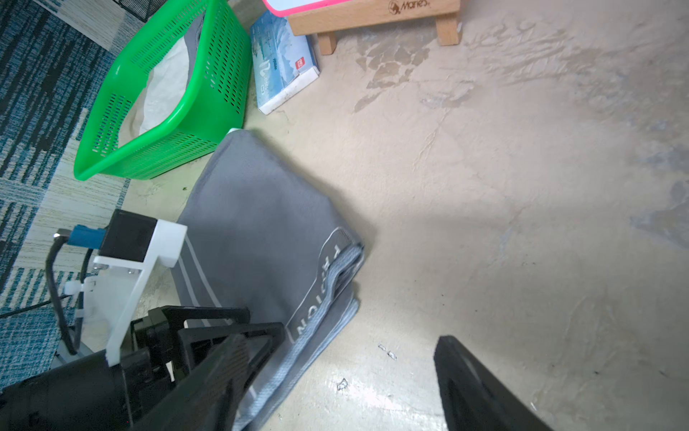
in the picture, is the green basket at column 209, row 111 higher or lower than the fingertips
higher

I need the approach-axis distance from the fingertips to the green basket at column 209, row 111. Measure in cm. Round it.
approximately 27 cm

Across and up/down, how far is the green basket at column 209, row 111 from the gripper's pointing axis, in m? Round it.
left by 0.17 m / up by 0.06 m

